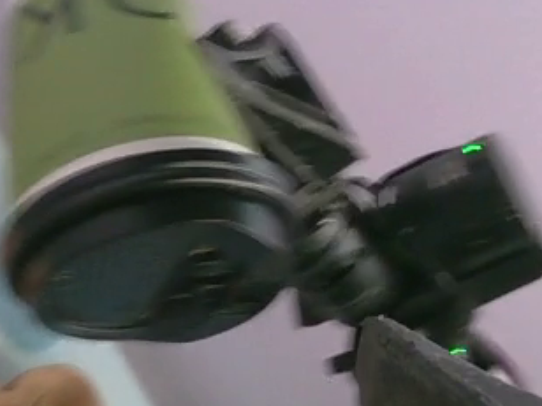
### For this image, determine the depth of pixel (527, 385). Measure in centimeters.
80.1

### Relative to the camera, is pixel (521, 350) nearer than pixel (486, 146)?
nope

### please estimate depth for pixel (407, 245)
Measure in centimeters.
37.1

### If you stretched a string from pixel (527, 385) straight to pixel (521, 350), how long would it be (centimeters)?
3.8

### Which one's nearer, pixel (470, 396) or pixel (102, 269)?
pixel (470, 396)

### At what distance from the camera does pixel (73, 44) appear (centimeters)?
21.7

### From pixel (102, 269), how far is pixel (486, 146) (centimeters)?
22.1

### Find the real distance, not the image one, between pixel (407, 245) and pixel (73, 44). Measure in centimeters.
20.6

